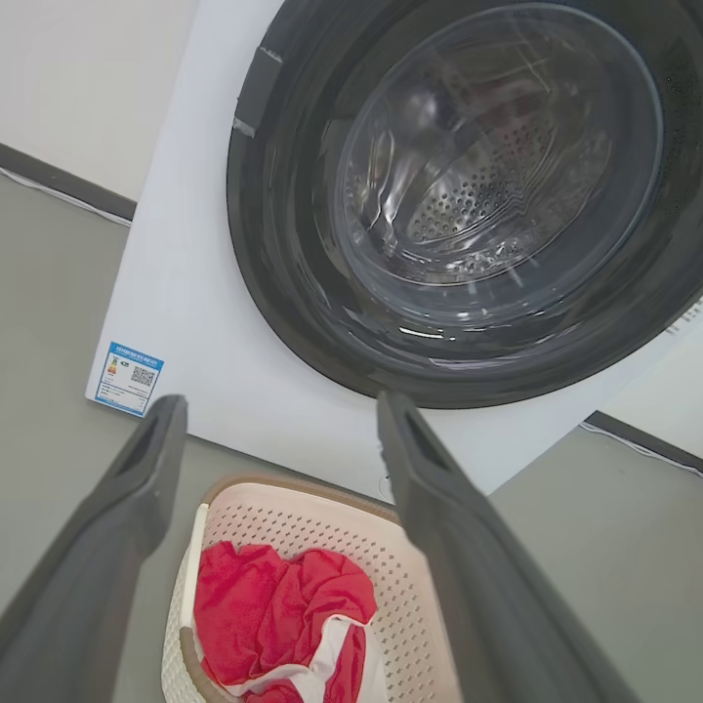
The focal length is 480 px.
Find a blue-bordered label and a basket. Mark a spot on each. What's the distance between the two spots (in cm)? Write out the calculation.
Blue-bordered label: at (131, 367), depth ≈ 62.3 cm
Basket: at (296, 516), depth ≈ 56.8 cm
Offset in the image plane ≈ 27.3 cm
Depth offset = 62.3 − 56.8 = 5.5 cm
Straight-line distance = √(offset in the image plane² + depth offset²) = √(27.3² + 5.5²) = 27.8 cm
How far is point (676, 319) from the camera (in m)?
0.490
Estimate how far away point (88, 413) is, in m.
0.665
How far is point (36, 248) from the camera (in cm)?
87.4
